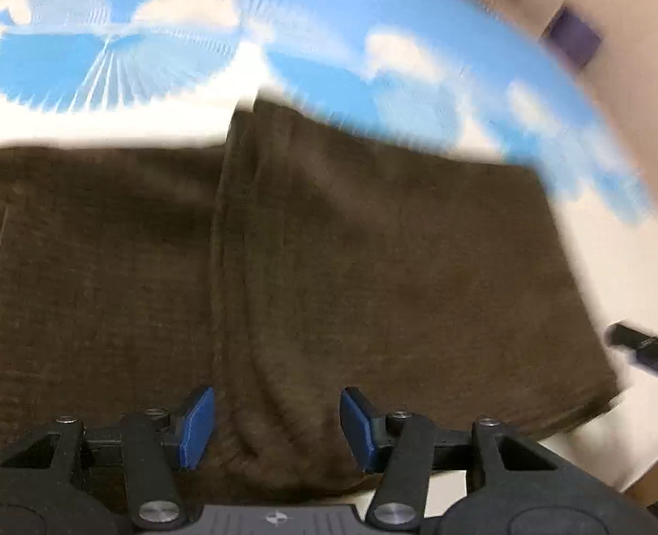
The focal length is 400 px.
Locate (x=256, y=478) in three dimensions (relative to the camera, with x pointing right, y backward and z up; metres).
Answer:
(-0.034, -0.175, -0.103)

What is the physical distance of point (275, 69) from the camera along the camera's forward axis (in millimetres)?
384

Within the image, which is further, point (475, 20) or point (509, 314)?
point (475, 20)

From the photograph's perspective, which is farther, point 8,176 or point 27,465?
point 8,176

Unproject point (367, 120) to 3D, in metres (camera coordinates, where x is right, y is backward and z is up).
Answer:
(0.041, -0.390, 0.150)

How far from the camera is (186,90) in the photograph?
1.052 feet

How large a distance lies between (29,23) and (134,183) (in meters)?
0.338

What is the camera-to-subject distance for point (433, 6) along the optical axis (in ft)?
2.512

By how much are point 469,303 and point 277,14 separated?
1.451 feet

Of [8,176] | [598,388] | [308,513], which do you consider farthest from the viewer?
[598,388]

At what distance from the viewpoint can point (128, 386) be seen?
0.566 feet

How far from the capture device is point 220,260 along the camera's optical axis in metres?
0.229

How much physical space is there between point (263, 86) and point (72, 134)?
0.187 meters

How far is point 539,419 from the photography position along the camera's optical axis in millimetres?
261

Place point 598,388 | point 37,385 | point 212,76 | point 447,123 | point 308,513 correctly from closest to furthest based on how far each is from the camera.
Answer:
1. point 308,513
2. point 37,385
3. point 598,388
4. point 212,76
5. point 447,123

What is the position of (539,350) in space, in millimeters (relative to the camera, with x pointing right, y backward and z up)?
(178, -296, -65)

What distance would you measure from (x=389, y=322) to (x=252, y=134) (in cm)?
15.3

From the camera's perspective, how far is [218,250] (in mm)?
232

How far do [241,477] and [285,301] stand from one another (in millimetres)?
103

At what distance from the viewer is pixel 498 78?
646mm

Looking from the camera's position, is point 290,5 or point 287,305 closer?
point 287,305

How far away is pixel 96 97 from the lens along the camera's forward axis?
0.923 ft

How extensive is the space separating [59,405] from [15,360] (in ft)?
0.106
